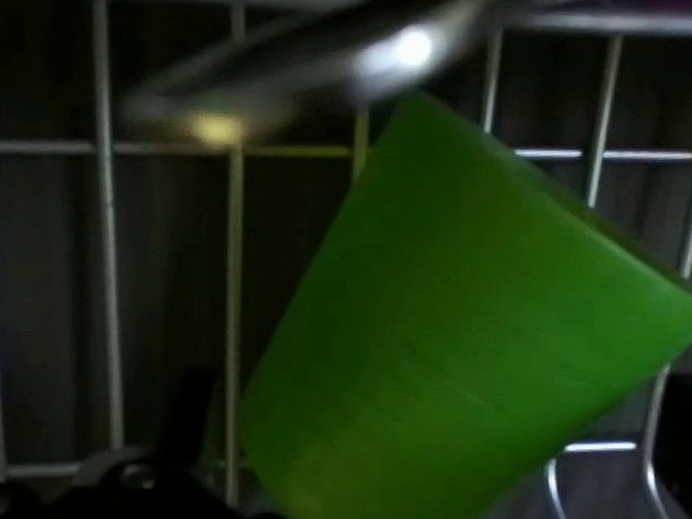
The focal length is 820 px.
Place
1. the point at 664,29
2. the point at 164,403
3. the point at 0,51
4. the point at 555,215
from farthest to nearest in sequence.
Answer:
the point at 164,403, the point at 0,51, the point at 555,215, the point at 664,29

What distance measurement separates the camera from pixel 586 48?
0.221 m

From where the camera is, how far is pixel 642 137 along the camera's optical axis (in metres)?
0.232

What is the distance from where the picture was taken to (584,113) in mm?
226

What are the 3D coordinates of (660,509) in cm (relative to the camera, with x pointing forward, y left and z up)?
(24.2, -9.1, -7.3)

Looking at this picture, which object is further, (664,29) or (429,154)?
(429,154)

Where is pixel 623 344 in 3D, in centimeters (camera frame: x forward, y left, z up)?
(14.6, -4.8, -1.5)

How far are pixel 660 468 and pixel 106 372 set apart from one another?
0.448 feet

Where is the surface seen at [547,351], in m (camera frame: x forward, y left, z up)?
(0.145, -0.035, -0.016)

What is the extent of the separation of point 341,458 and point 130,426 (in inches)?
3.24

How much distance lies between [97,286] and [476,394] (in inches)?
4.24

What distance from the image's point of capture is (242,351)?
219 millimetres

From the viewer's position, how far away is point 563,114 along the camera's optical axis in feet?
0.739

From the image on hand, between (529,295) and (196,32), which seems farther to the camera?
(196,32)

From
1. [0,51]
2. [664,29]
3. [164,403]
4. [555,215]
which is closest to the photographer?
[664,29]

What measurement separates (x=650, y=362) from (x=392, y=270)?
0.161ft

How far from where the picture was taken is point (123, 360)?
0.213 meters

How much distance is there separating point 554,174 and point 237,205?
8.7 cm

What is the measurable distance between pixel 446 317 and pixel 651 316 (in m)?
0.034

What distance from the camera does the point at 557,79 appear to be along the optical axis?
8.74 inches

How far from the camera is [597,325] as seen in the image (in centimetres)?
14.3

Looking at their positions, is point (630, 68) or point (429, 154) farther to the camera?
point (630, 68)

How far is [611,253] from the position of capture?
0.139m
